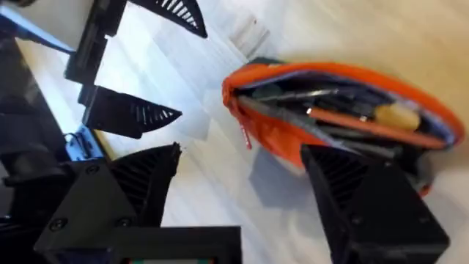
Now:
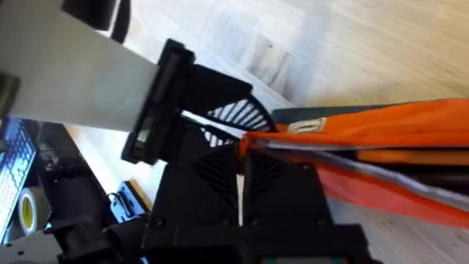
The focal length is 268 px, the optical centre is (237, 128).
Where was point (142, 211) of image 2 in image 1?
[100, 155]
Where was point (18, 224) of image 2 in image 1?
out of view
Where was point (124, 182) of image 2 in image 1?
[85, 125]
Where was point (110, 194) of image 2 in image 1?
[67, 134]
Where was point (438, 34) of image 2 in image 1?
[393, 41]
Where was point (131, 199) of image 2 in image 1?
[90, 141]
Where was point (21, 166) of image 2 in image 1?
out of view
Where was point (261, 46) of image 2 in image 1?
[247, 18]
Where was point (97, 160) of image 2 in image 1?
[57, 99]
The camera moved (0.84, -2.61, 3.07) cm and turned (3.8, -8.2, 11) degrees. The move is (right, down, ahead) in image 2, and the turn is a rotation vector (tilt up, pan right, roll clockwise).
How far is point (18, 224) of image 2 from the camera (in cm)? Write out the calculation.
In image 1: out of view, so can't triangulate
Estimated depth ≈ 68.2 cm
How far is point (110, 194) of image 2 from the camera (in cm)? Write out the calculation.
In image 1: (67, 134)
Lens distortion: small
Without the rotation = (67, 134) rotated by (-3.8, 8.2, -11) degrees = (121, 177)
Disparity in y = 177 − 194 = -17 px
Pixels from centre = 177 − 128 = 49 px
Depth = (focal length × move down − pixels from centre × move ahead) / disparity = (268 × (-2.61) − 49 × 3.07) / (-17) = (-699.48 − 150.43) / (-17) = -849.91 / (-17) = 50.0 cm
